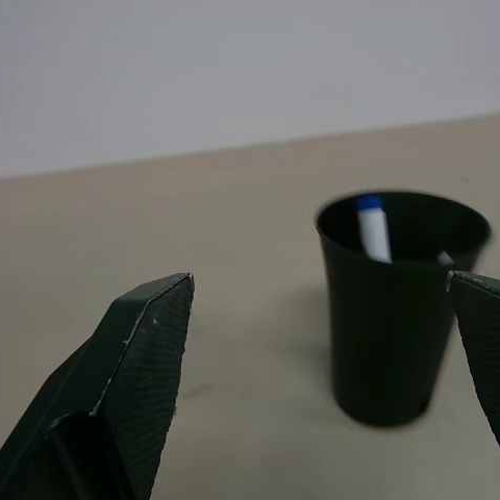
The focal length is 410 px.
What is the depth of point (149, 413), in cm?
7.2
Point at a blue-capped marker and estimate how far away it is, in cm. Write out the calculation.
Pixel: (373, 226)
Endpoints: (360, 231), (388, 228)
Size in pixels = √((388 - 360)² + (231 - 228)²) = 28 px
Physical size ≈ 1.5 cm
Distance = focal length · physical size / size in pixels = 410 · 1.5 / 28 = 22.0 cm
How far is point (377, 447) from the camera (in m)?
0.21
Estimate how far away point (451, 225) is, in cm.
21.5
